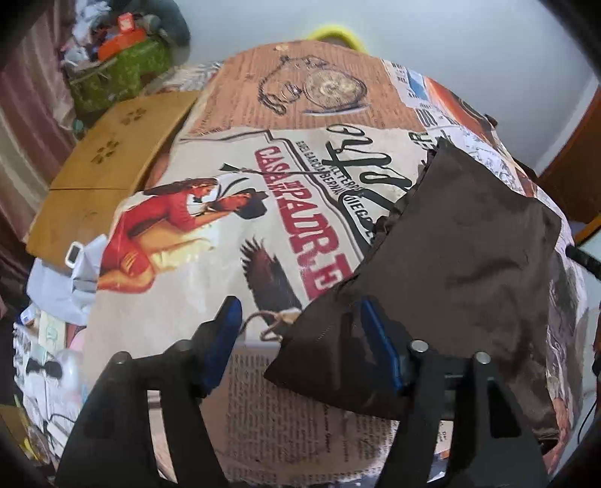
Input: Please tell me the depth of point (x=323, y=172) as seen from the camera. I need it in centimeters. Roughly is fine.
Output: 27 cm.
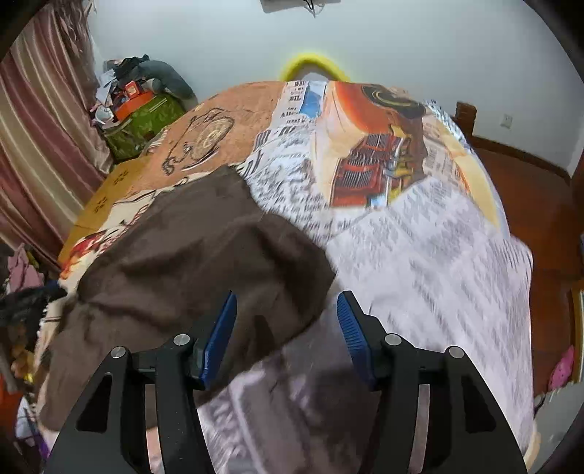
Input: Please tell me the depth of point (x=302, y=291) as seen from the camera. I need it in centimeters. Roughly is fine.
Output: 16 cm.
